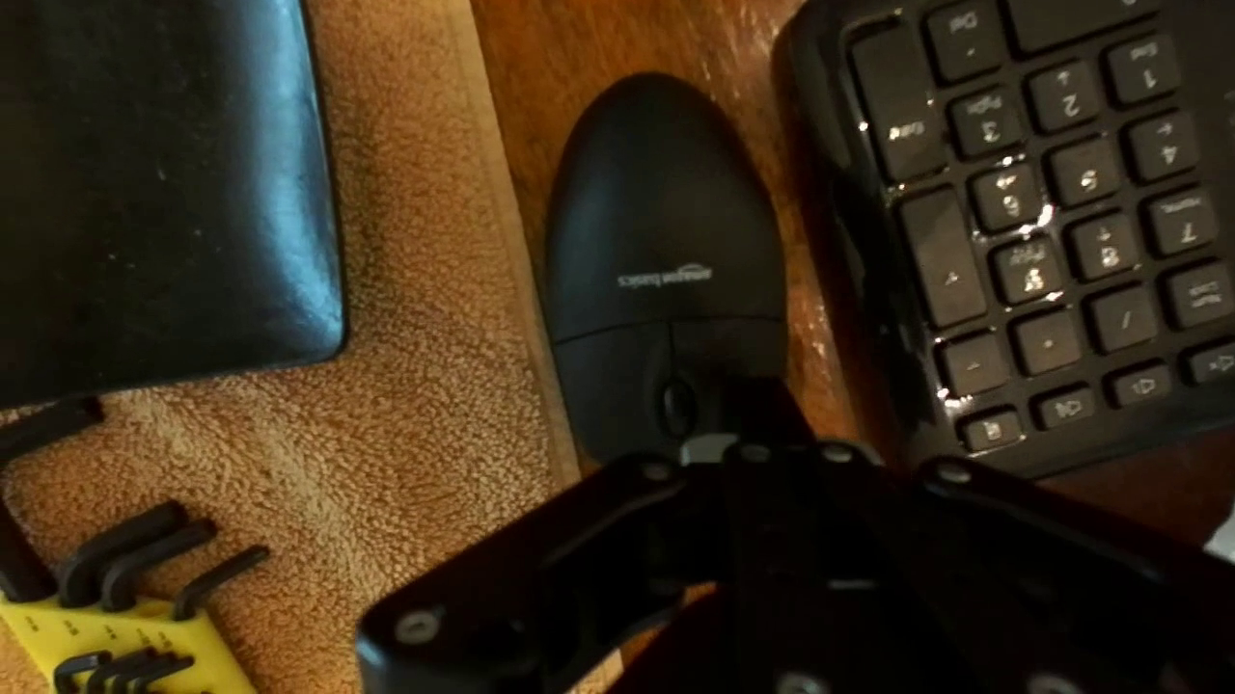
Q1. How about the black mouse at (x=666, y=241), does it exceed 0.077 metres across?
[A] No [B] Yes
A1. A

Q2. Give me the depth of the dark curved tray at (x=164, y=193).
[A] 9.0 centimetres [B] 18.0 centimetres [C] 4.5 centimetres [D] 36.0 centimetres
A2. B

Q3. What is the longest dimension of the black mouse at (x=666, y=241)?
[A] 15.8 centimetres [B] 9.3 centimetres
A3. B

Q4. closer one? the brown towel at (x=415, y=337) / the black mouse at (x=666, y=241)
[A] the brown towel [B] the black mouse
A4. B

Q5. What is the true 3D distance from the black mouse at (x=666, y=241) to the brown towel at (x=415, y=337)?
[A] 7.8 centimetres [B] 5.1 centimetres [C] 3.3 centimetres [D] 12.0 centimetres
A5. A

